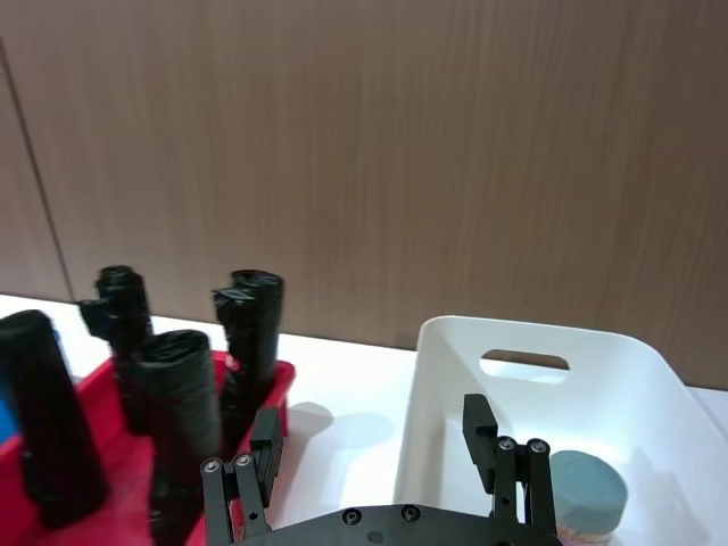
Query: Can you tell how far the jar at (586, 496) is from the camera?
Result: 268 millimeters
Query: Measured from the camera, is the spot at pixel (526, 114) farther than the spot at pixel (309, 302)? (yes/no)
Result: no
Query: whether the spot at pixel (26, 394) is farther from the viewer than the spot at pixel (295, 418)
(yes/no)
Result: no
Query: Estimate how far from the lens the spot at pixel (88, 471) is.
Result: 335 millimeters
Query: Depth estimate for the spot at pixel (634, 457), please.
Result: 371 millimeters
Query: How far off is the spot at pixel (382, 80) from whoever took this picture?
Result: 452 millimeters
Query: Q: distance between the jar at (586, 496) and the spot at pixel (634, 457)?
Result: 139 millimeters
